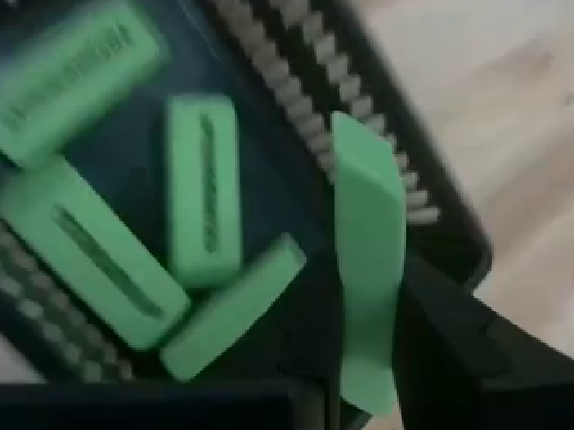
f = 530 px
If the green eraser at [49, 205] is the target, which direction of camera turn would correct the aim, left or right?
left
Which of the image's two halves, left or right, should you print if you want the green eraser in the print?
left
